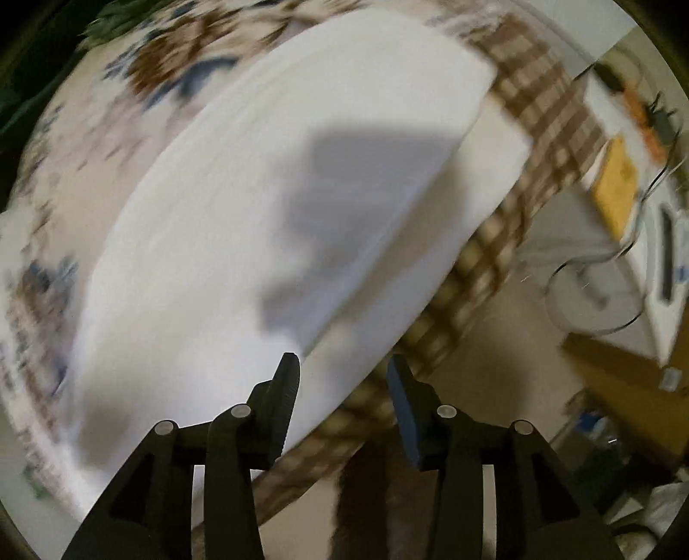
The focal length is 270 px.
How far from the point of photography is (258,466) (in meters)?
0.066

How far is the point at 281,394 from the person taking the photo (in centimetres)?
9.0

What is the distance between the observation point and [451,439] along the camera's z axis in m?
0.063

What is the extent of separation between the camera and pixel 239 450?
0.060m

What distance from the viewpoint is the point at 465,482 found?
4.6cm

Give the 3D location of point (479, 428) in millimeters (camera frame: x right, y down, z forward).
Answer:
(44, 45, 70)

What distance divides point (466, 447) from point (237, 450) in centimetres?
6.3

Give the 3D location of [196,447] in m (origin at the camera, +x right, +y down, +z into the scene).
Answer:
(-0.046, 0.049, 0.062)

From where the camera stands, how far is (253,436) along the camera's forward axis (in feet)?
0.231

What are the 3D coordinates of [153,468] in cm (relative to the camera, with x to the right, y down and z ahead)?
(-5.3, 4.9, 4.6)

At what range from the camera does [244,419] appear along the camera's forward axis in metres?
0.072

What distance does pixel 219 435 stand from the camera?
62 millimetres

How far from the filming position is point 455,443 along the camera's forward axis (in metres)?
0.061
